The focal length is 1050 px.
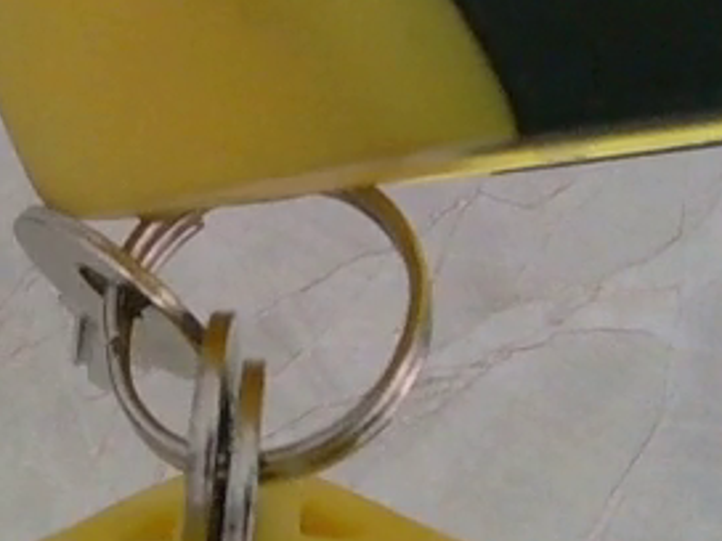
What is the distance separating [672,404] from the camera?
0.266m

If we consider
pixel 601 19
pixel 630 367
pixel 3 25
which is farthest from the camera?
pixel 630 367

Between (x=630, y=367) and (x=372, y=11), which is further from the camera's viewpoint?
(x=630, y=367)

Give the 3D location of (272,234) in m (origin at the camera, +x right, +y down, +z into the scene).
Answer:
(-0.019, -0.008, 0.220)

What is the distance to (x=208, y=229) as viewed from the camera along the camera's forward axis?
213mm

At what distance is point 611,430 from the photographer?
254mm

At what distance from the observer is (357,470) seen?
0.218 meters

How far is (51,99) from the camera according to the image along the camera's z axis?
0.198ft

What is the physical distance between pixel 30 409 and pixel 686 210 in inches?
7.02

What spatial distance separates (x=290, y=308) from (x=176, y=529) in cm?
13.7

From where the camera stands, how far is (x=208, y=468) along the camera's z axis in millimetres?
76

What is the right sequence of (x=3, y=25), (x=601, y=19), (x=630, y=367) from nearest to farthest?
(x=601, y=19), (x=3, y=25), (x=630, y=367)

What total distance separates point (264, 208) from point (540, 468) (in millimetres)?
84

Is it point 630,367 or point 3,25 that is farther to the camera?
point 630,367

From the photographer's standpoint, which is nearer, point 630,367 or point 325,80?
point 325,80

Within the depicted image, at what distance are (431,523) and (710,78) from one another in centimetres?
19.6

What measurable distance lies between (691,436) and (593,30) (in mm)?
243

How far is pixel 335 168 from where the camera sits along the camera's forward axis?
0.146 ft

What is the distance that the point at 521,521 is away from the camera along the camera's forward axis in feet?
0.774

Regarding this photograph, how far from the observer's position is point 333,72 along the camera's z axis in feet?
0.136

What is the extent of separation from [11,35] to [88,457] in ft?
0.465

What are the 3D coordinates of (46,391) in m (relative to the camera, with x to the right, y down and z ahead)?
(-0.058, 0.022, 0.189)

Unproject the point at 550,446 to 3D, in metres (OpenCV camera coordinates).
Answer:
(0.041, 0.038, 0.244)
